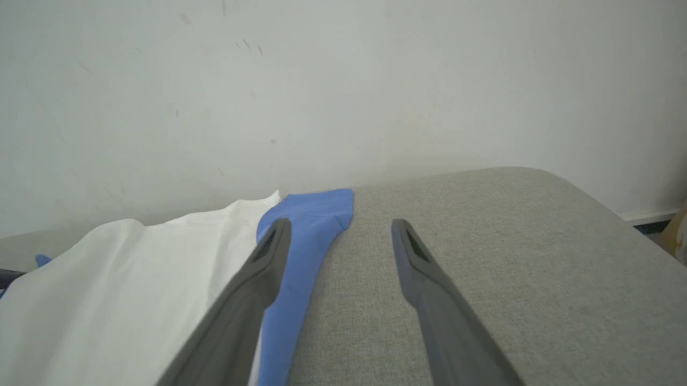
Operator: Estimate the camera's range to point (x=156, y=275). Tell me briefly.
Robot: The camera sees point (x=156, y=275) at a depth of 286 millimetres.
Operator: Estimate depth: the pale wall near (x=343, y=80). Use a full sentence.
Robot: The scene depth at the pale wall near (x=343, y=80) is 444 millimetres.
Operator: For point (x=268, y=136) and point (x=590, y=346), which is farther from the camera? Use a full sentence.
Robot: Comparing how far point (x=268, y=136) and point (x=590, y=346) are from the camera, the farther is point (x=268, y=136).
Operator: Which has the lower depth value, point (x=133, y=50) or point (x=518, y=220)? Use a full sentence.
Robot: From the camera's viewpoint, the closer of point (x=133, y=50) and point (x=518, y=220) is point (x=518, y=220).
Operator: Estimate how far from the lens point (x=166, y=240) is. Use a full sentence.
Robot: In this image, the depth of point (x=166, y=240) is roughly 341 millimetres.
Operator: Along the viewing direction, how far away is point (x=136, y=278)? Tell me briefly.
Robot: The distance from the camera to point (x=136, y=278) is 287 millimetres.
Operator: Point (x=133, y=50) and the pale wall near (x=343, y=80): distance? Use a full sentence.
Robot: The estimated distance from the pale wall near (x=343, y=80) to point (x=133, y=50) is 333 millimetres.
